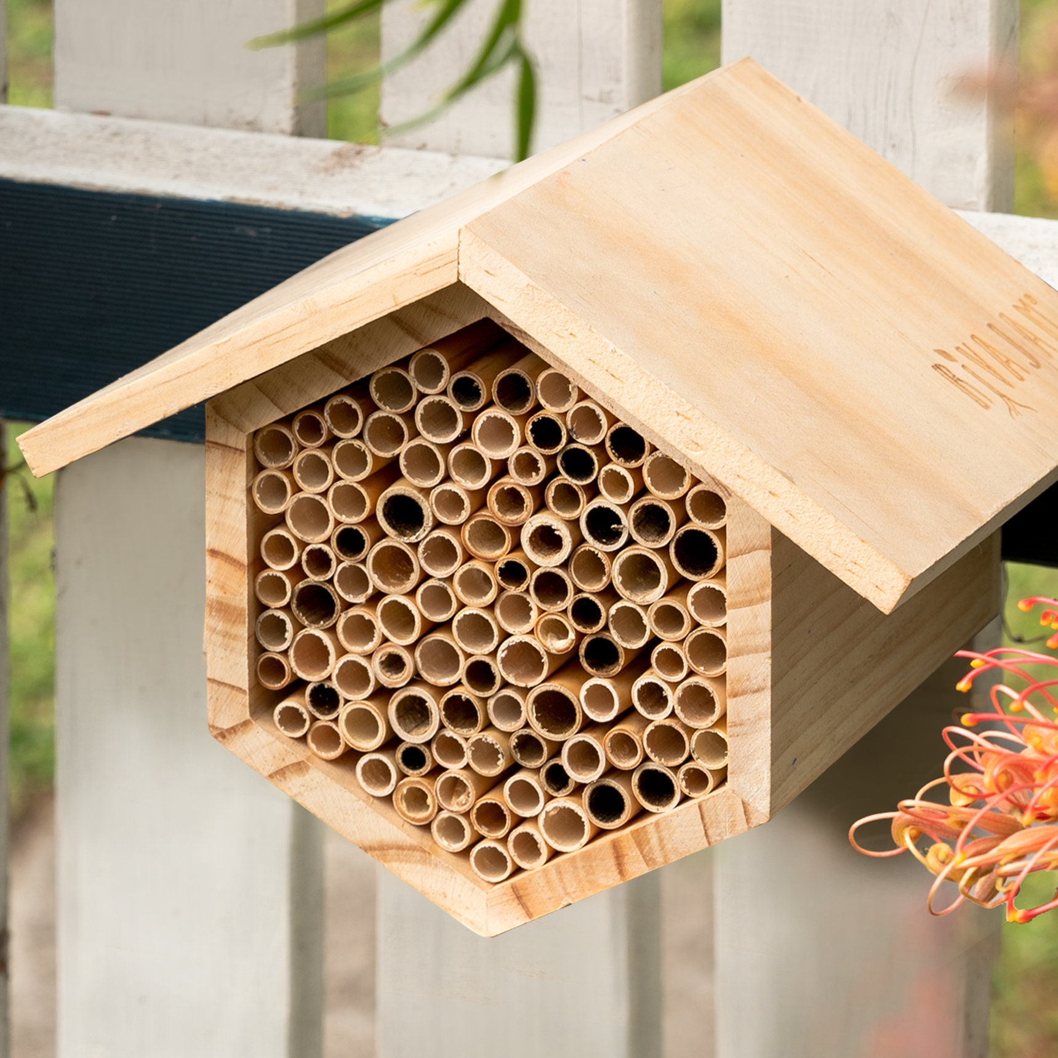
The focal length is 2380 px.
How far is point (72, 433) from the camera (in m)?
0.499
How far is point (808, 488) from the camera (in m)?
0.444
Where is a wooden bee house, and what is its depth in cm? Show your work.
Location: (615, 492)
Opposite edges: (210, 681), (1046, 285)
Span in the image = sqrt((1046 - 210)^2 + (681 - 285)^2) = 925 px
Real span: about 19.5 cm
Distance from the camera = focal length * real span / span in the image = 2380 * 19.5 / 925 = 50.2 cm
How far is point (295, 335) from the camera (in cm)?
47.5
